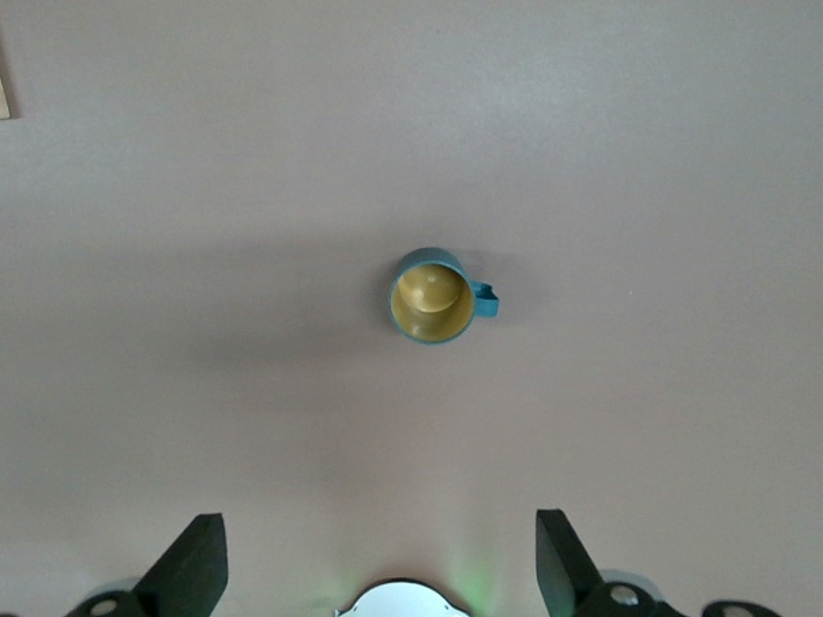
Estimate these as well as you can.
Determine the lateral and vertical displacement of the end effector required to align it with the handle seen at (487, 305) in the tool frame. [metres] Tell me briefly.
Approximately 0.083 meters to the right and 0.041 meters up.

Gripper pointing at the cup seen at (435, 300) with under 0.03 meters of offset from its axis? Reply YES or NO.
NO.

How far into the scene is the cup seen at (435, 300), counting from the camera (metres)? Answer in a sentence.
It's 0.590 meters away.

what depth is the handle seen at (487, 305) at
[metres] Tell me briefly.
Close to 0.513 meters.

